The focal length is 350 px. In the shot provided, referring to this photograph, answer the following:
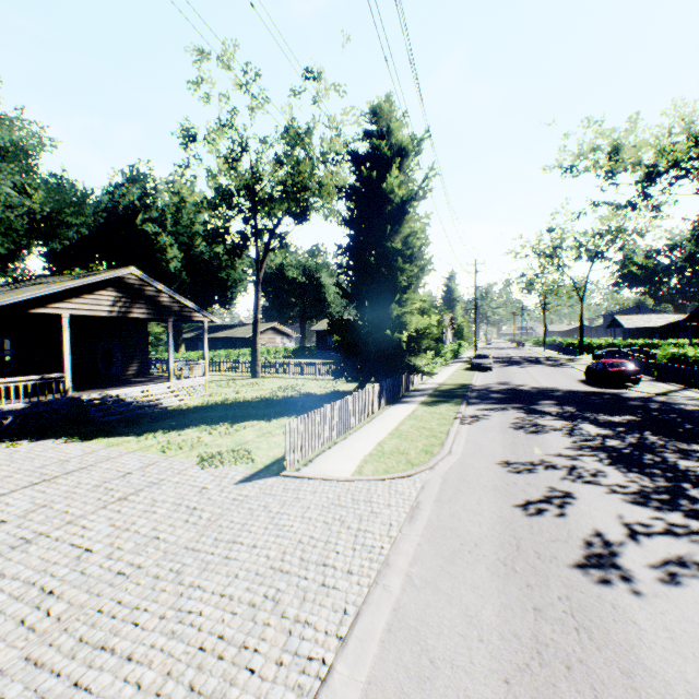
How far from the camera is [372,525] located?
6.26m

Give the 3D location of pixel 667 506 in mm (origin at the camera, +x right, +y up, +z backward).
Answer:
(6302, -3102, -6918)

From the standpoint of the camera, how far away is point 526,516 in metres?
6.59

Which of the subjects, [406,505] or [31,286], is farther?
[31,286]

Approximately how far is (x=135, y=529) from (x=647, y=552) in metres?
8.57

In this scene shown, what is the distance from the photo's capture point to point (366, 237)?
19.6 metres

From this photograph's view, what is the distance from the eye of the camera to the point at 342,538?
5.87 meters

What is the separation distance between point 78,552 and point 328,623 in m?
4.41

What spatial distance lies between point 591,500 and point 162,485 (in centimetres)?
941

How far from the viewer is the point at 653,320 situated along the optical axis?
61.2m

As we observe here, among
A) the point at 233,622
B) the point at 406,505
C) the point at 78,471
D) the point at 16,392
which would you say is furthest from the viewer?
the point at 16,392

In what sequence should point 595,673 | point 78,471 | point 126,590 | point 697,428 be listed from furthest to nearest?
1. point 697,428
2. point 78,471
3. point 126,590
4. point 595,673

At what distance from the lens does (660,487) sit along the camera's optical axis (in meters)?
7.76

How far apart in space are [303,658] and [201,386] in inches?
753

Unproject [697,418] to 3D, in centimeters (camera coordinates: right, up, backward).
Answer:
(1376, -274, -1383)

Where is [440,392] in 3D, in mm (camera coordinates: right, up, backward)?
(5313, -2513, -20359)

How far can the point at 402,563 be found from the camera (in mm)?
5242

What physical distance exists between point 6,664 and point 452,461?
28.4 feet

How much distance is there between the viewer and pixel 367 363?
18.4 m

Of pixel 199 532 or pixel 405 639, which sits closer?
pixel 405 639

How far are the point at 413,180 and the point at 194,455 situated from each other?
17310mm

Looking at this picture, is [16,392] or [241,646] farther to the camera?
[16,392]

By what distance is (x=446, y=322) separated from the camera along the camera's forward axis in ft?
164
